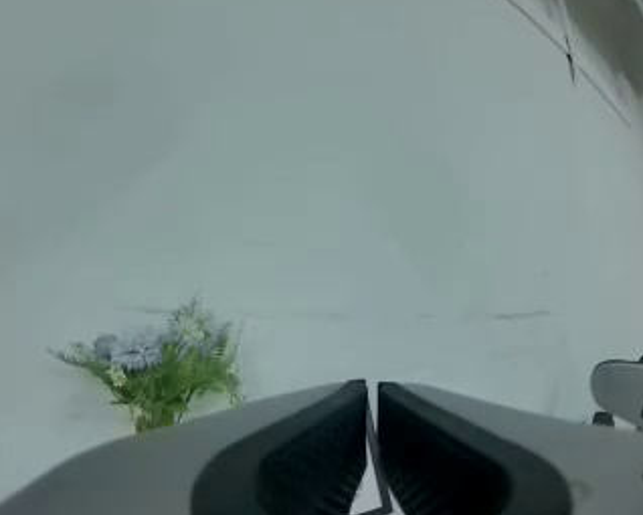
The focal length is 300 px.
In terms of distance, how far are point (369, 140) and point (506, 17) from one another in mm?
842

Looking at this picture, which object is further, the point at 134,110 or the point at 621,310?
the point at 621,310

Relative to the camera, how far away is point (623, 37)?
54.31 inches

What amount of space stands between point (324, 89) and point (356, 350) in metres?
0.491

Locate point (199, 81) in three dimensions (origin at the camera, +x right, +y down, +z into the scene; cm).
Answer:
(-21.0, -28.5, 45.1)

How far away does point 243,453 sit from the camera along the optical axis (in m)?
0.068

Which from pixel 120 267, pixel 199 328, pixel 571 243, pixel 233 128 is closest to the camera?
pixel 199 328

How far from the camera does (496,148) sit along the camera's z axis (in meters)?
0.699

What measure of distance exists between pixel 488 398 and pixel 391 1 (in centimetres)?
103.2

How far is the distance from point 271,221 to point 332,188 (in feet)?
0.406

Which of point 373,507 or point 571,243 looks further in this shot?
point 571,243

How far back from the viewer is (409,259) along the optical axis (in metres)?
0.590

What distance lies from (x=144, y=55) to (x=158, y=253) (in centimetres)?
32.5

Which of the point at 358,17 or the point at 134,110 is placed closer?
the point at 134,110

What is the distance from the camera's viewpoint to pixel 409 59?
600mm

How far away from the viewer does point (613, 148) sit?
1061 millimetres

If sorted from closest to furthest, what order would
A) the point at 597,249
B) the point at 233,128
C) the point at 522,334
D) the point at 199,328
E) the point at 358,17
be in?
the point at 199,328 < the point at 233,128 < the point at 358,17 < the point at 522,334 < the point at 597,249

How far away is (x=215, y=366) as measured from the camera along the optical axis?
363mm

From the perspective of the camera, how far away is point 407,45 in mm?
599

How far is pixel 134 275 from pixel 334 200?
34.1 cm

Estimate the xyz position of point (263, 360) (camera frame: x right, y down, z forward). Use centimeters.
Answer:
(-9.4, 16.6, 48.7)

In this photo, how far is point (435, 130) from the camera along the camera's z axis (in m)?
0.623

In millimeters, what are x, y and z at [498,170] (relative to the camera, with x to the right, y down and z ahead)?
(464, -228, 699)
